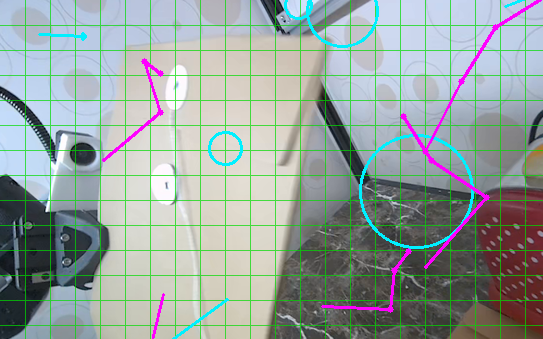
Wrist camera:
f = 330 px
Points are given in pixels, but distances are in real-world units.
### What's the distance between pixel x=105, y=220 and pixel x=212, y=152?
Measured point to point, pixel x=105, y=220 and pixel x=212, y=152 are 7.1 in apart.

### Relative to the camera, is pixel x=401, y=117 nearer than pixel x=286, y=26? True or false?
true

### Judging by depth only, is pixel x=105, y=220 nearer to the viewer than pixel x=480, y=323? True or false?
true

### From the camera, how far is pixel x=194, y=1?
The distance from the camera to pixel x=194, y=1 is 31.5 in.

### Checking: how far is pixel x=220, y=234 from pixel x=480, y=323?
Measured in 3D, the distance from pixel x=220, y=234 to pixel x=480, y=323 is 16.1 in.

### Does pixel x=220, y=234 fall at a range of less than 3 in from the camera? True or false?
false

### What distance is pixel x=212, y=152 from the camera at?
The depth of pixel x=212, y=152 is 6.8 in.

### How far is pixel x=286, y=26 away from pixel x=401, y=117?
The straight-line distance between pixel x=286, y=26 and pixel x=401, y=117 is 13.5 in.

